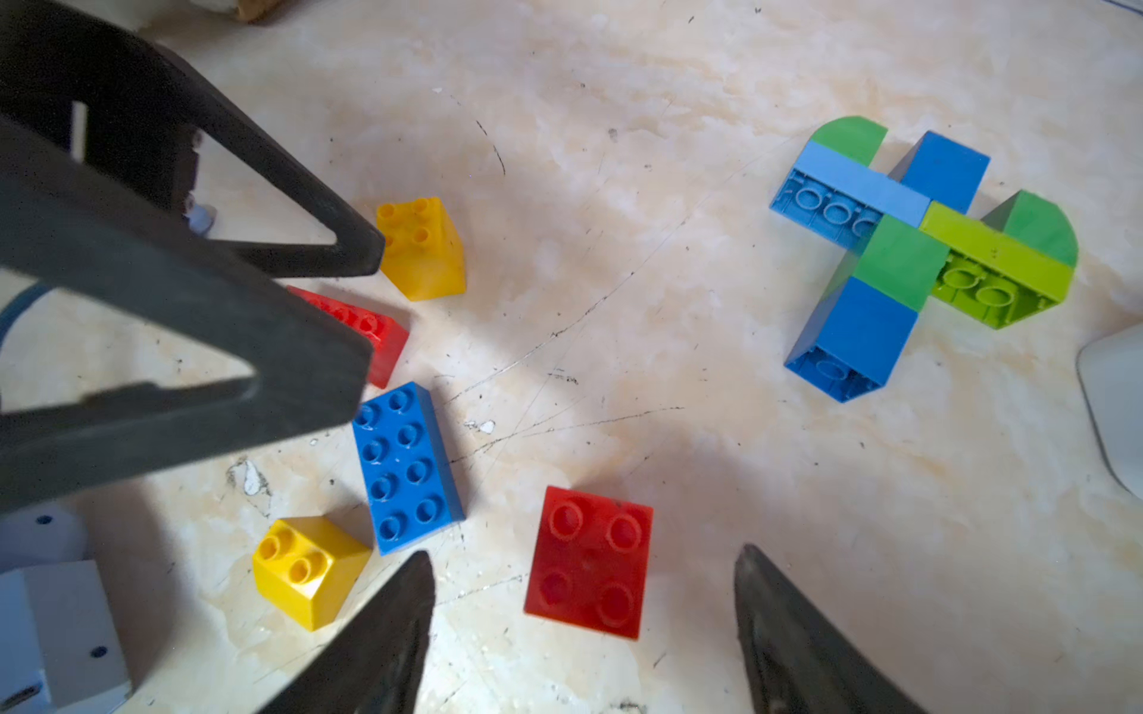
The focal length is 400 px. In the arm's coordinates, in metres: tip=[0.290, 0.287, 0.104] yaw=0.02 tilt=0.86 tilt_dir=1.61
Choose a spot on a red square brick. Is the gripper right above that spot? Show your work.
Red square brick: pixel (588, 559)
Going straight down, the gripper lands at: (579, 573)
Gap right in the image ≈ 0.003 m
Gap up in the image ≈ 0.003 m
Image right, in the arm's axes = (cos(yaw), sin(yaw)) = (cos(0.02), sin(0.02)) = (1.000, 0.020)
Image up, in the arm's axes = (-sin(yaw), cos(yaw)) = (-0.020, 1.000)
Move = gap right * image right + gap up * image up = 0.003 * (1.000, 0.020) + 0.003 * (-0.020, 1.000) = (0.003, 0.003) m
Target = tip + move = (0.290, 0.287) + (0.003, 0.003) = (0.293, 0.290) m
Length of the move = sqrt(0.003^2 + 0.003^2) = 0.004 m
Lined up (within 0.02 m)? 0.004 < 0.02, so yes
